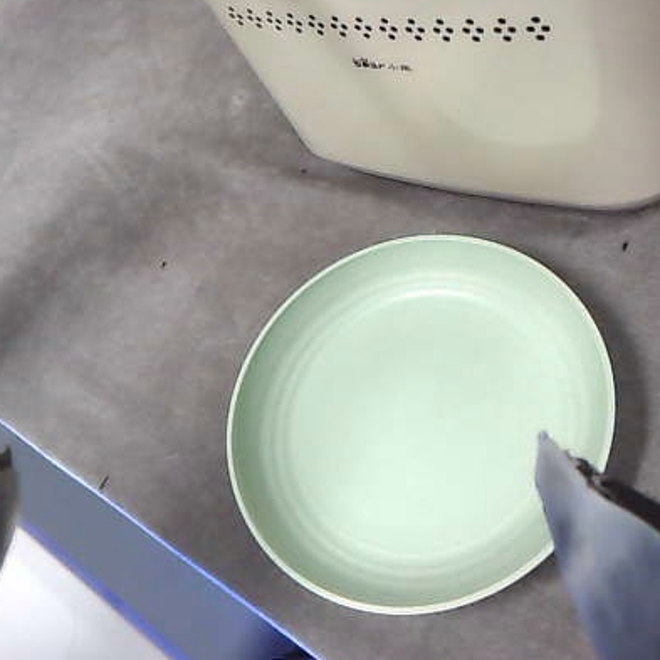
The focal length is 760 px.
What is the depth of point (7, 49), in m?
0.794
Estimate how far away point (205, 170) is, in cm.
57.1
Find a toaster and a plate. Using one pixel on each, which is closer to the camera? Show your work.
Toaster: at (546, 62), depth ≈ 31.2 cm
Plate: at (400, 387), depth ≈ 41.4 cm
Depths: 31.2 < 41.4
Closer to the camera: toaster
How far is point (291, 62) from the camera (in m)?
0.402
